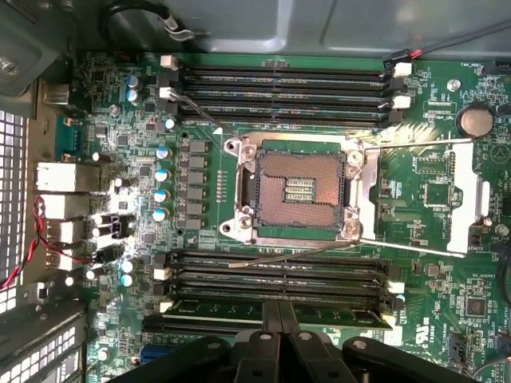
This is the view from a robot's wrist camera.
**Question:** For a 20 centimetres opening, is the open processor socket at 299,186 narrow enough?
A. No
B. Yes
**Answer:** B. Yes

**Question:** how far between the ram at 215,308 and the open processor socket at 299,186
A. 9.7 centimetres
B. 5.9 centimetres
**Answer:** A. 9.7 centimetres

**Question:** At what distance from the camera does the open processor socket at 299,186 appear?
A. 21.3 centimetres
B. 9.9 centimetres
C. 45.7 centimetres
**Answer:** A. 21.3 centimetres

